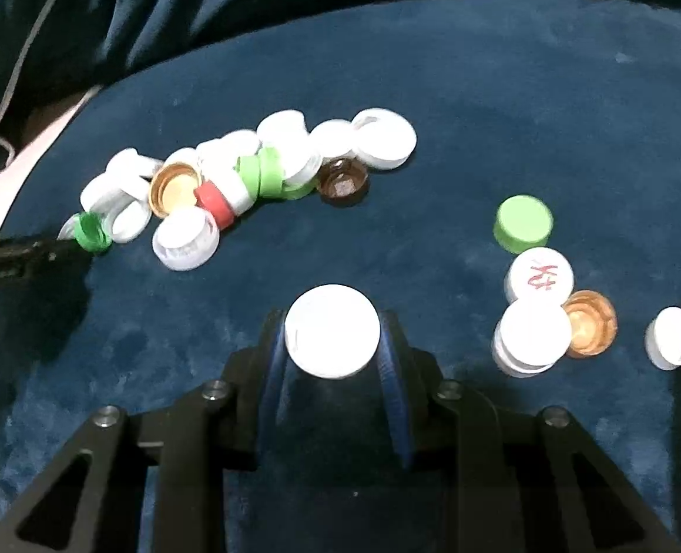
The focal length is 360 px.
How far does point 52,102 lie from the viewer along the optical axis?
356 millimetres

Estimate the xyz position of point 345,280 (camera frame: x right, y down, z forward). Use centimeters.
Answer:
(0.2, 0.2, 18.2)

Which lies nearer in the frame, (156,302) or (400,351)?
(400,351)

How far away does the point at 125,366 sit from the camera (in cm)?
18.1

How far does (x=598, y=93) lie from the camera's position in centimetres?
21.2

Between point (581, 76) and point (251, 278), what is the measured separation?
0.31 metres

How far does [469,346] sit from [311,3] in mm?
378

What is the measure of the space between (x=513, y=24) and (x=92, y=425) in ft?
1.40

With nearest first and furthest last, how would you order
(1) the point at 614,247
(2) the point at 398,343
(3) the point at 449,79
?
(2) the point at 398,343, (1) the point at 614,247, (3) the point at 449,79

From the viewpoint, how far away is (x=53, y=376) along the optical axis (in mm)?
185

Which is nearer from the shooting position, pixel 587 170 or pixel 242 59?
pixel 587 170

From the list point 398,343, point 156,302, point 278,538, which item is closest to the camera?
point 398,343

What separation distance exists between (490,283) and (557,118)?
148 millimetres

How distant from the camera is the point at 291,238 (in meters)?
0.20

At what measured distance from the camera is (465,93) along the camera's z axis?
9.18 inches

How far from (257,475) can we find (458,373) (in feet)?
0.33

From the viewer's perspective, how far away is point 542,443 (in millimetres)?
67

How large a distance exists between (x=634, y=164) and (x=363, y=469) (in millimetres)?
250

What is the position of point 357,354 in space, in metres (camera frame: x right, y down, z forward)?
(0.005, 0.025, 0.112)

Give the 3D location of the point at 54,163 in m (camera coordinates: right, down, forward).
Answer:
(-0.336, -0.123, 0.311)

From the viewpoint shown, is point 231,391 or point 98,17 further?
point 98,17

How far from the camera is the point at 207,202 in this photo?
19.4 centimetres

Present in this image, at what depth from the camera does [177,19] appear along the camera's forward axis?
0.31 m
